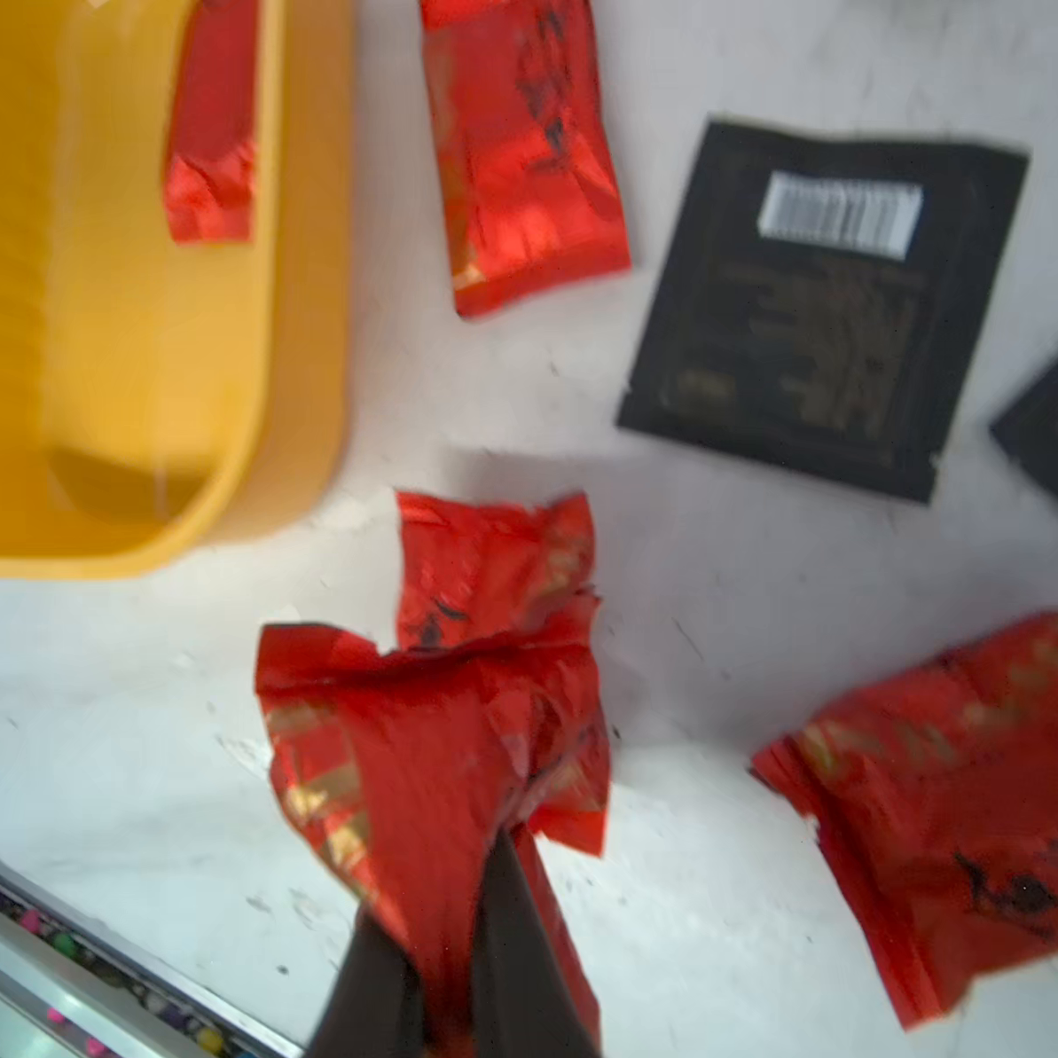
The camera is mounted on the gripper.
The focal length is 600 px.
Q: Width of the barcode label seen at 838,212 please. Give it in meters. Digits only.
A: 0.018
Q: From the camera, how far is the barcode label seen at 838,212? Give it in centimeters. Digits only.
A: 16.1
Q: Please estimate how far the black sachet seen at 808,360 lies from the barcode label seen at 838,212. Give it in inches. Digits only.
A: 1.5
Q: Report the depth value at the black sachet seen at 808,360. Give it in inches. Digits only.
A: 6.3
